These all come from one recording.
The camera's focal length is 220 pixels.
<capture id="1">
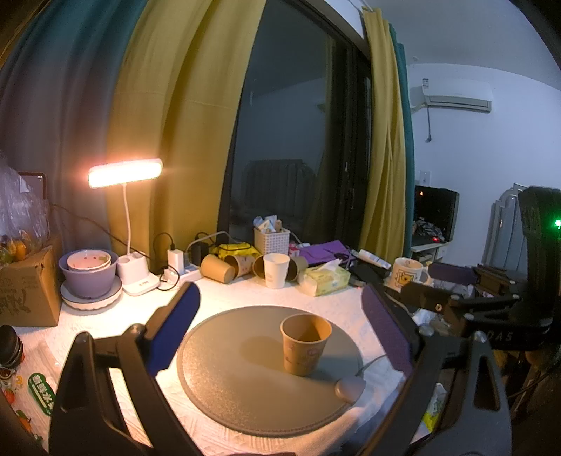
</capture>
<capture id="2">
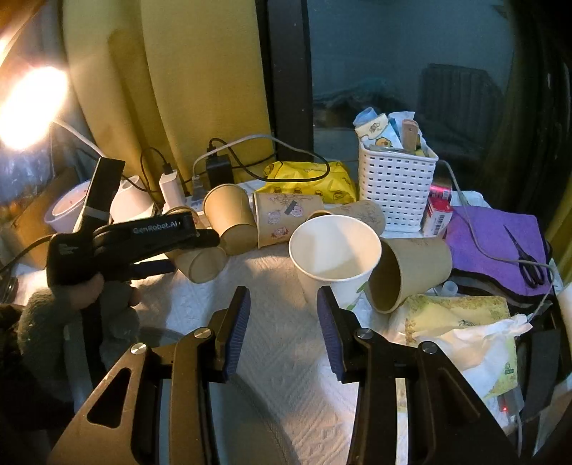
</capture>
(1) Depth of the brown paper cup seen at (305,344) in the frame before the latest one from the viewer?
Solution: 25.8 centimetres
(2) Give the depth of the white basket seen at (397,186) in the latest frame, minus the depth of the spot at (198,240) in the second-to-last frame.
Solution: -37.1 centimetres
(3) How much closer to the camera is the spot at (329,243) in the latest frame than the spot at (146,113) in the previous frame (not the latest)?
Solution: 21.2 centimetres
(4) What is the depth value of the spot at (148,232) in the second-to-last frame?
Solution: 52.5 centimetres
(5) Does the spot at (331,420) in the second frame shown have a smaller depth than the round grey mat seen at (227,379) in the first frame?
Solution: Yes
